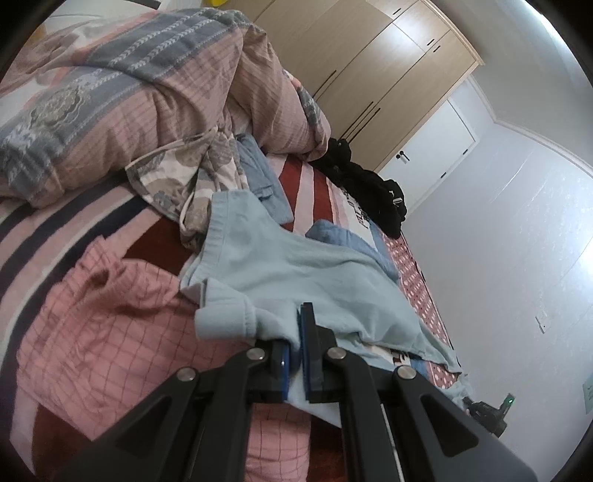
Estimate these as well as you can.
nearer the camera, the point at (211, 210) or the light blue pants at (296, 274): The point at (211, 210).
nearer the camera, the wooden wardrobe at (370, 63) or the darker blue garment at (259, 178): The darker blue garment.
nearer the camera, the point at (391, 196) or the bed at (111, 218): The bed at (111, 218).
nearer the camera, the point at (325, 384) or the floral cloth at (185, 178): The point at (325, 384).
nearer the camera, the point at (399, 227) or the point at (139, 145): The point at (139, 145).
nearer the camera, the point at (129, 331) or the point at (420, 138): The point at (129, 331).
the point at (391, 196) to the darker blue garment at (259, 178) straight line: 75 centimeters.
